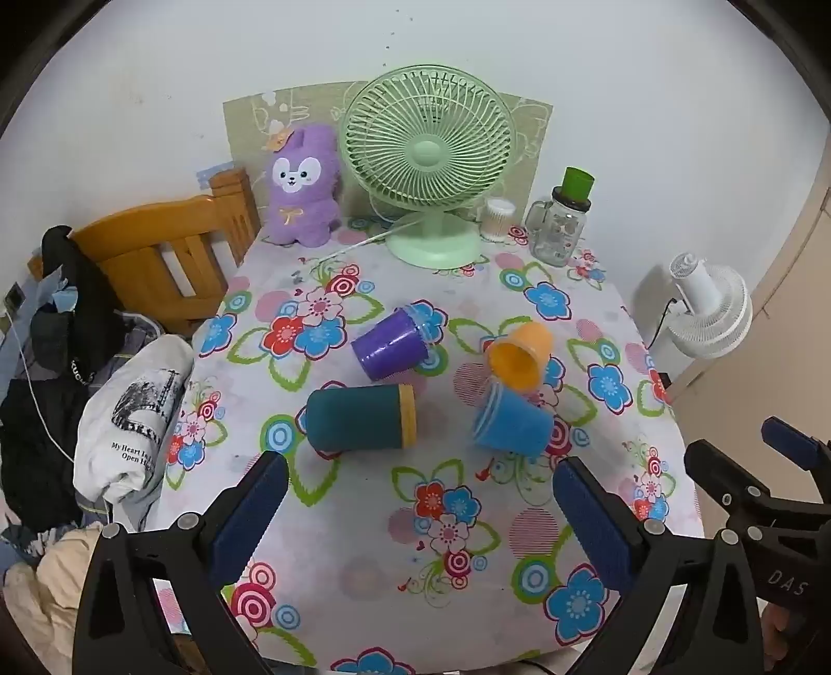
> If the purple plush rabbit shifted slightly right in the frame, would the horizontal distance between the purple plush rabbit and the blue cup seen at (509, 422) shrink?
yes
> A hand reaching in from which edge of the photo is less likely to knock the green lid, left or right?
left
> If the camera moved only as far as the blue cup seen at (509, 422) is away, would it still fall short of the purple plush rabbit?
yes
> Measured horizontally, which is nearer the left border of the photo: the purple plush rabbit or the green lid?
the purple plush rabbit
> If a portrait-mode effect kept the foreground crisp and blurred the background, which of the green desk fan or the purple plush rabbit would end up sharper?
the green desk fan
